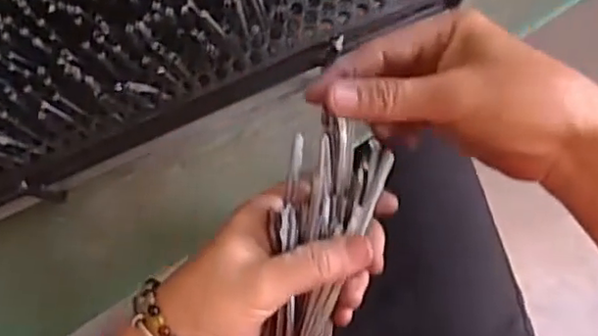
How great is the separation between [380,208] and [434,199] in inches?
6.09

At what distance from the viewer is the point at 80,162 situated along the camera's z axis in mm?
402

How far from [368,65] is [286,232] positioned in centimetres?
9.5

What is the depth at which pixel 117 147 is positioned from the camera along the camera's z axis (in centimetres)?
41.0

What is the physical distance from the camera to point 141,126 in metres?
0.401

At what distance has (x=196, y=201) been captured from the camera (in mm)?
452

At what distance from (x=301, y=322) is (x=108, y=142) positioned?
0.569 ft

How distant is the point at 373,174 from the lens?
1.087ft

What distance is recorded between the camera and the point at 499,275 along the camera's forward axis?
514 mm

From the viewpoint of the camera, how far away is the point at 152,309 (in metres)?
0.313

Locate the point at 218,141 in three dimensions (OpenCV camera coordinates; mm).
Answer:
(-63, -20, 461)

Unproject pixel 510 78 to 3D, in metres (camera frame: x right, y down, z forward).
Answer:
(0.093, -0.040, 0.299)

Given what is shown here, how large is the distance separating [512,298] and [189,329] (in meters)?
0.298

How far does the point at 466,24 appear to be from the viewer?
0.313 m

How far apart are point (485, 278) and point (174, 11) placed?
0.307 metres

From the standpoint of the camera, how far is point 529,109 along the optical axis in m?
0.298

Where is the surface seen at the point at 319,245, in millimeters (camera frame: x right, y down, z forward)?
(8, 39, 319)
